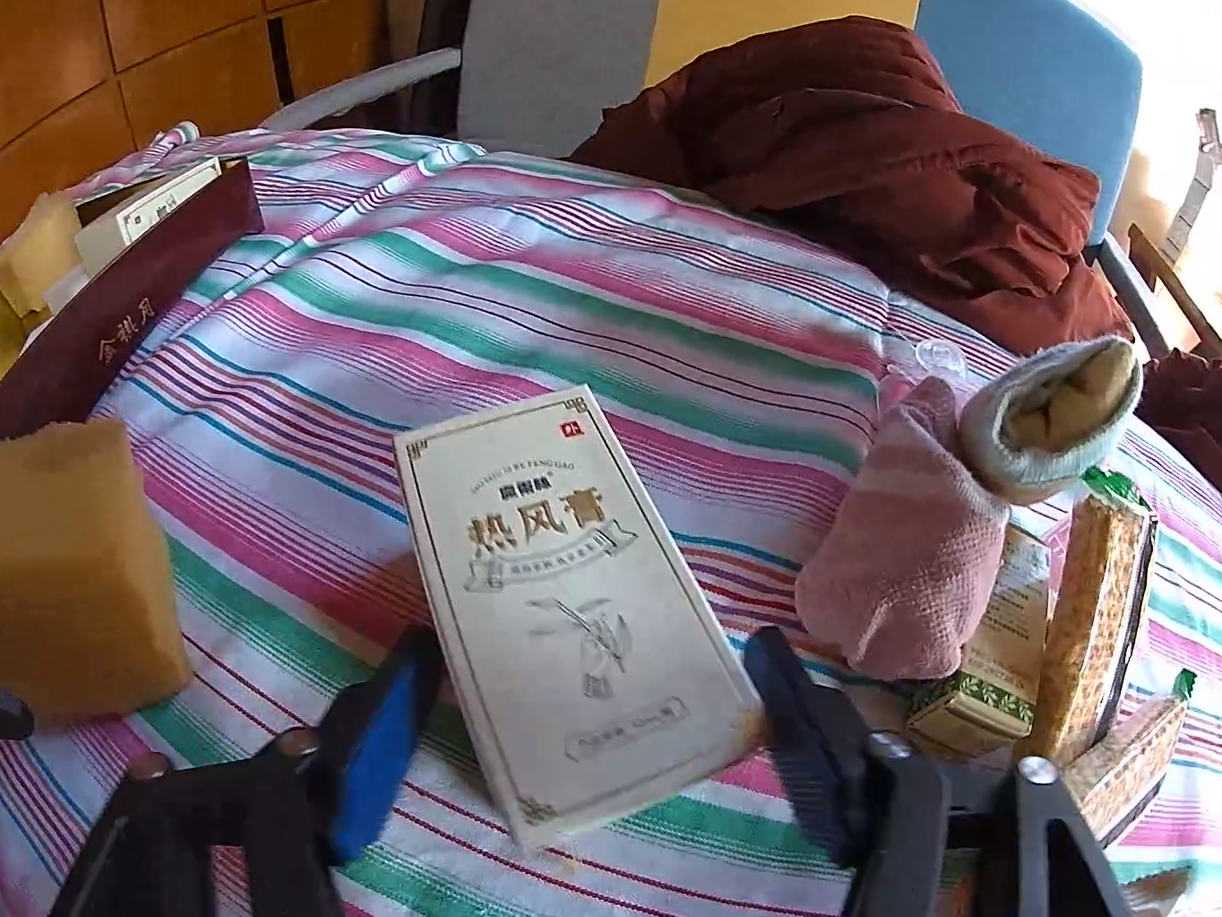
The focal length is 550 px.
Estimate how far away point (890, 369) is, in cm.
22.5
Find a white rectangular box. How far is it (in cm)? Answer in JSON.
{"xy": [600, 683], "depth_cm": 9.4}
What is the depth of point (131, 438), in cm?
17.6
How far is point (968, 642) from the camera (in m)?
0.12
